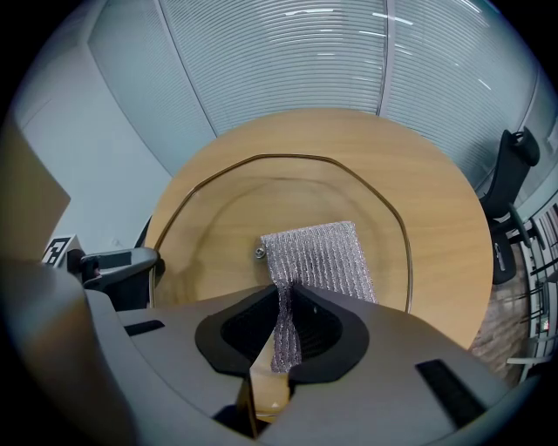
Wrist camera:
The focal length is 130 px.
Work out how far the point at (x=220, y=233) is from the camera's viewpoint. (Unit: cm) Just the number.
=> 22.1
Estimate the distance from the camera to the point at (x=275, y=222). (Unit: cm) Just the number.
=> 21.0
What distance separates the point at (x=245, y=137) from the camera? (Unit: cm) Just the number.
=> 43.8
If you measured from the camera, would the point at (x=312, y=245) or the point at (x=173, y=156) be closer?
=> point at (x=312, y=245)
